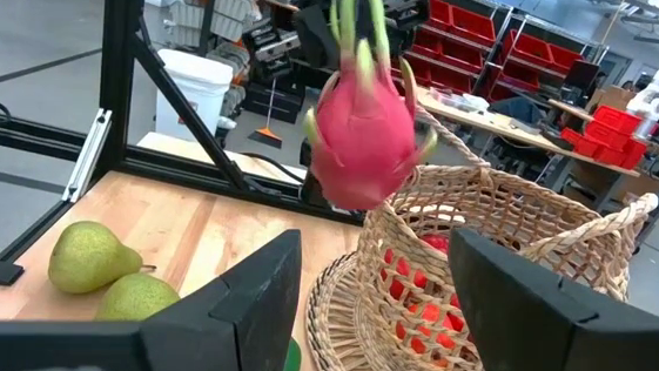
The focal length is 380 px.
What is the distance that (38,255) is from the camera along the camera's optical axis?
1.490ft

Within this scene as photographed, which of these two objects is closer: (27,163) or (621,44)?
(27,163)

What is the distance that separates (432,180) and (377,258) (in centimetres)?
16.9

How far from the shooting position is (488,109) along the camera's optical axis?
119.60 inches

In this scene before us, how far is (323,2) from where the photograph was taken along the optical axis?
14.03 inches

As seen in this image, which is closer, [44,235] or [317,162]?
[317,162]

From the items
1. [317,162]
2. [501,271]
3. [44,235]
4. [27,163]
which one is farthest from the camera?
[27,163]

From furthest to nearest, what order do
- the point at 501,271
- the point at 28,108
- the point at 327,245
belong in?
1. the point at 28,108
2. the point at 327,245
3. the point at 501,271

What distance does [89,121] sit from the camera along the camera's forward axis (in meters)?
2.45

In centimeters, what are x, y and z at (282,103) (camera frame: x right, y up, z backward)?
(-43.6, 76.0, -352.3)

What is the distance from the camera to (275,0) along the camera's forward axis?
3.55 metres

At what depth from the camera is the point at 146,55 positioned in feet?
1.85

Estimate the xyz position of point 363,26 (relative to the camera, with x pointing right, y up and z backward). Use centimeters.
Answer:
(3.2, 14.8, -34.9)

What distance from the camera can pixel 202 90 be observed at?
221.9cm

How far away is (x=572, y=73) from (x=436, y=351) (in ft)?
14.75

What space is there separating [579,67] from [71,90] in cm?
464.5

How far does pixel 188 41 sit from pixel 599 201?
11.134 feet

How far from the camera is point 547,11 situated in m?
4.53

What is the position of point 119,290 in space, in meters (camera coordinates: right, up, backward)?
(-0.202, -0.101, -0.367)

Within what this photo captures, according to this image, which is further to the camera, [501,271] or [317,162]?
[317,162]

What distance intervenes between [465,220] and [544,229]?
11.0 centimetres

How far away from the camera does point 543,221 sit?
0.53 m

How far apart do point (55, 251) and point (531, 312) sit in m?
0.47
